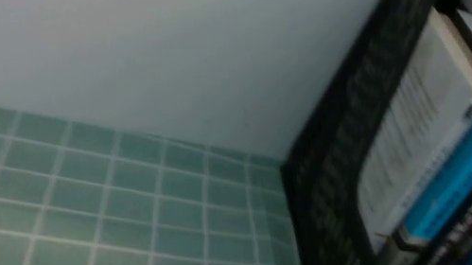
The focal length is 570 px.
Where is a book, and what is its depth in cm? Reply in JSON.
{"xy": [441, 91], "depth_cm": 40.6}
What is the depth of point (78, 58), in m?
0.553
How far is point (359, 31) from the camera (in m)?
0.582
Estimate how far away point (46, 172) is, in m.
0.524
